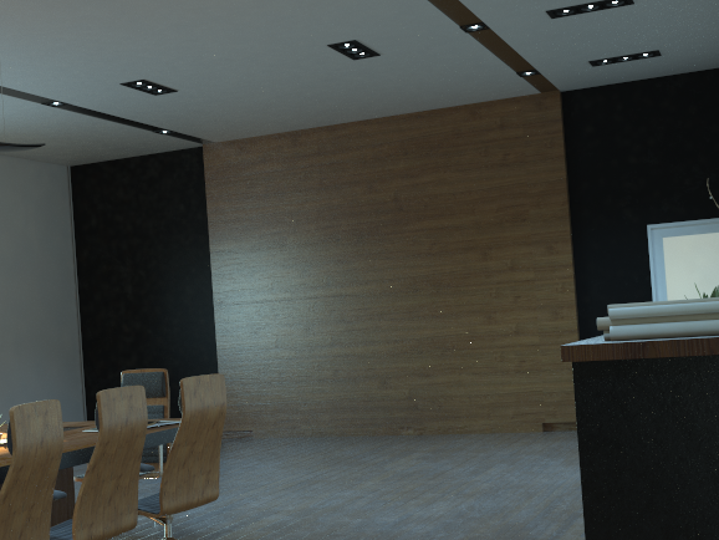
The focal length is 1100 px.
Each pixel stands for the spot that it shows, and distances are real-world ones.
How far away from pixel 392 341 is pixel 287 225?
192cm

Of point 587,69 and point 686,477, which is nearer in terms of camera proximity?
point 686,477

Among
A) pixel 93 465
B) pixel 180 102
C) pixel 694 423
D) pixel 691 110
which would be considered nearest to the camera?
pixel 694 423

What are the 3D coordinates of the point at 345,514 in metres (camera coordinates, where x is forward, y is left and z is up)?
(7.78, 0.10, -1.73)

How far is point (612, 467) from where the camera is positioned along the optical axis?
368 cm

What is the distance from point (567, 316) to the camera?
1222 cm

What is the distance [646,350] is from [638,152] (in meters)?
8.85

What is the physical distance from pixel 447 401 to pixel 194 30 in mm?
5759

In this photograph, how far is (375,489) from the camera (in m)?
8.85

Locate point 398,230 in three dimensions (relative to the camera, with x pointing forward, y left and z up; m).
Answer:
(12.91, -0.45, 0.45)

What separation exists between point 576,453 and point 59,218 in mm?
7584

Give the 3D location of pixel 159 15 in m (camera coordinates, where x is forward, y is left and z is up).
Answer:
(8.11, 1.48, 1.88)

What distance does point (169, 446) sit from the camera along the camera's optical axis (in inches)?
299

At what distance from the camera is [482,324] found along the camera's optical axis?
1255 cm

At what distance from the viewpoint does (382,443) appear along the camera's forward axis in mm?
12106

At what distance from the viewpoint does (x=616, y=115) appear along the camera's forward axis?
480 inches

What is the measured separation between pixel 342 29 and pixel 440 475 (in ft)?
12.5

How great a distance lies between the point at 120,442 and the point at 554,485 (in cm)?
433

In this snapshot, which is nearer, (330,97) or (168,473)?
(168,473)

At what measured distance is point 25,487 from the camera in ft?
14.3

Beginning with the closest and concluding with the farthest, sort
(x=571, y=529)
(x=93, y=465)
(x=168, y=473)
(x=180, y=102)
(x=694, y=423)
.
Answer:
(x=694, y=423)
(x=93, y=465)
(x=168, y=473)
(x=571, y=529)
(x=180, y=102)

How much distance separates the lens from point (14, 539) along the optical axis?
14.3 feet

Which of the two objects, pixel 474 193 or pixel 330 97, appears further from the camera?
pixel 474 193
